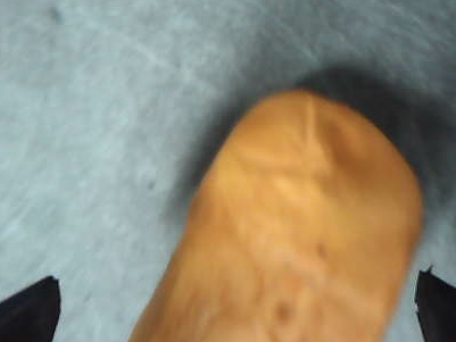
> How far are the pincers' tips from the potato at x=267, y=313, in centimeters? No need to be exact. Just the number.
2
